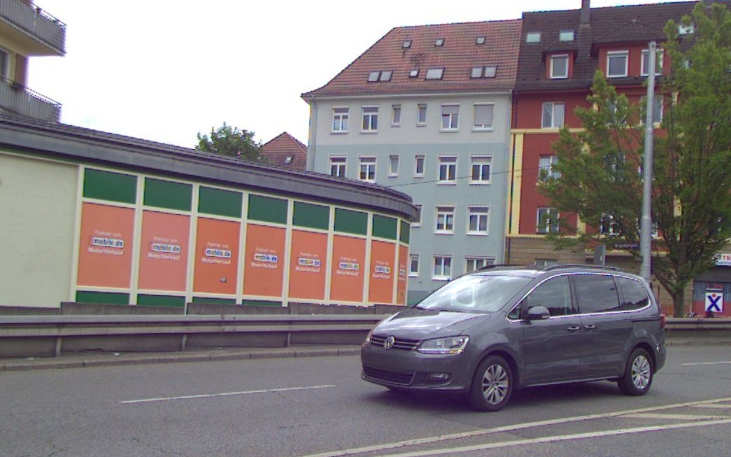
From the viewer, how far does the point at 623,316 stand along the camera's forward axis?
956cm

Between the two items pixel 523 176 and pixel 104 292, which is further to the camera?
pixel 523 176

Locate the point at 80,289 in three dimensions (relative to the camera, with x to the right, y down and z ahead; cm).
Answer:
(-530, 108, 1246)

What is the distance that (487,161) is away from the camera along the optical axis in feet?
152

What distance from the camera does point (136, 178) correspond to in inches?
522

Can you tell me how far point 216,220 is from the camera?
14.4 metres

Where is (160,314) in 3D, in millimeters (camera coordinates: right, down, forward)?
(-3508, 1414, 11537)

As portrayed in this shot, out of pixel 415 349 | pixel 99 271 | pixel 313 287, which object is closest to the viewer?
pixel 415 349

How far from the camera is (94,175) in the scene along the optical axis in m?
12.7

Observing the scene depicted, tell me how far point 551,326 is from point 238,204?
805cm

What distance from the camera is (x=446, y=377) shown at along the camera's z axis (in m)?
7.95

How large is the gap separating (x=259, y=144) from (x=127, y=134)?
1544 inches

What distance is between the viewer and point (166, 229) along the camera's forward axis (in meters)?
13.7

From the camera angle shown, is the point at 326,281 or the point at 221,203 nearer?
the point at 221,203

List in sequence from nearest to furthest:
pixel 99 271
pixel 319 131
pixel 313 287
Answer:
pixel 99 271 < pixel 313 287 < pixel 319 131

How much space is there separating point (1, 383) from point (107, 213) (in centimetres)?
540

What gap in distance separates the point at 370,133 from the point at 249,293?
34.5 meters

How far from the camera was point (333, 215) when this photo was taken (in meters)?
16.4

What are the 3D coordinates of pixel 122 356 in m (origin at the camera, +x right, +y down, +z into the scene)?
(-3.84, 1.94, 10.55)

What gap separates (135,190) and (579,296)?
8357 mm

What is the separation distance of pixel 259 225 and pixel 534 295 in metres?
7.82

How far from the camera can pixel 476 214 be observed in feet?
152

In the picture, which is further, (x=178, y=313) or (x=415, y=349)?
(x=178, y=313)
